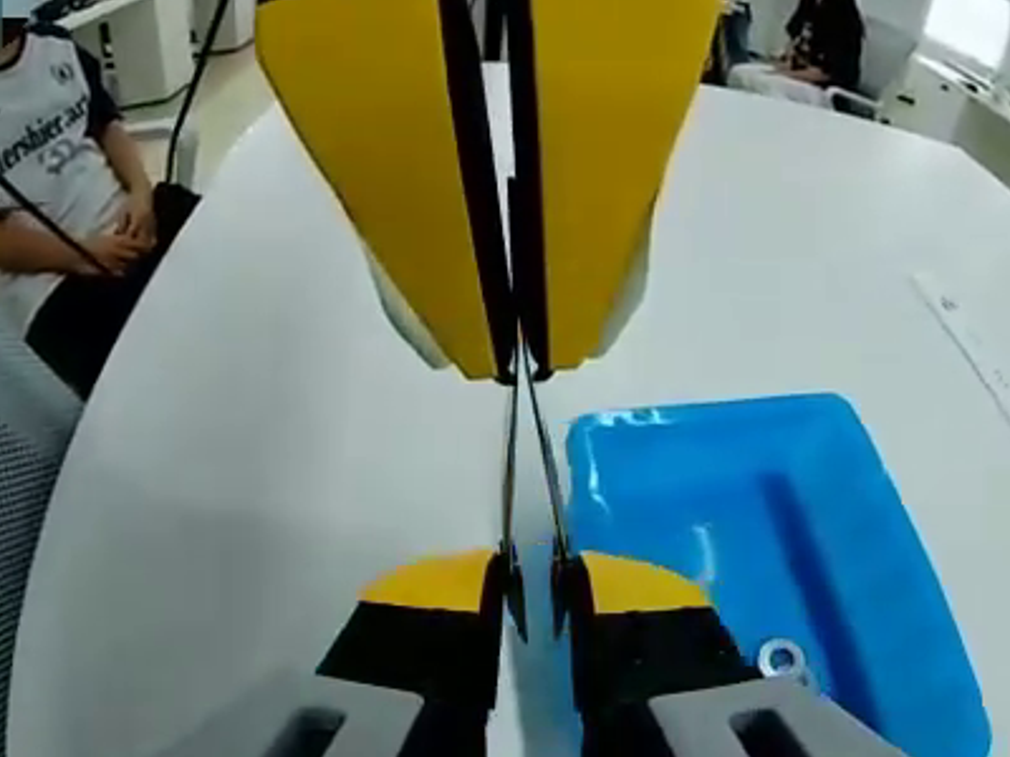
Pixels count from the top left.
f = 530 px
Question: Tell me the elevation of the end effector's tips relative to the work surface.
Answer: The tips are 2.6 inches up.

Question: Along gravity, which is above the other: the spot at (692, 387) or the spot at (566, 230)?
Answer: The spot at (566, 230) is higher.

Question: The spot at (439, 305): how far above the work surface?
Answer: It's 6.1 inches up.

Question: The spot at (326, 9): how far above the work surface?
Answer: It's 7.3 inches up.

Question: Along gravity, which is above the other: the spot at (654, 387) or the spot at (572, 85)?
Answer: The spot at (572, 85) is higher.

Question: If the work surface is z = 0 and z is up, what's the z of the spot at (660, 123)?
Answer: It's 6.9 inches up.

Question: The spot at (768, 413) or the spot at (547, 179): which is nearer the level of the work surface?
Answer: The spot at (768, 413) is lower.

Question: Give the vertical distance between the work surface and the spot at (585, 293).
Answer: It's 6.2 inches up.

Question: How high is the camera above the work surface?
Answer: It's 7.7 inches up.

